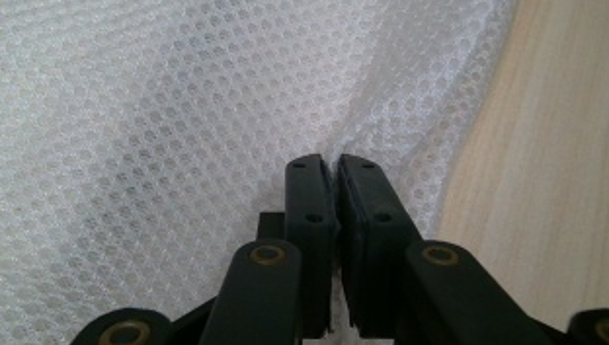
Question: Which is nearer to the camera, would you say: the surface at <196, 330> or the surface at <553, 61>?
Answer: the surface at <196, 330>

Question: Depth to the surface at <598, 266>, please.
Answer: 12 cm

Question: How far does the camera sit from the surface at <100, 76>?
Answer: 12 cm

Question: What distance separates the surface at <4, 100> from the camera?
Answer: 12 cm

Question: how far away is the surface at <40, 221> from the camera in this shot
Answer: 11 cm

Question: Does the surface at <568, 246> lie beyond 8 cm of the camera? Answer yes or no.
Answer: yes

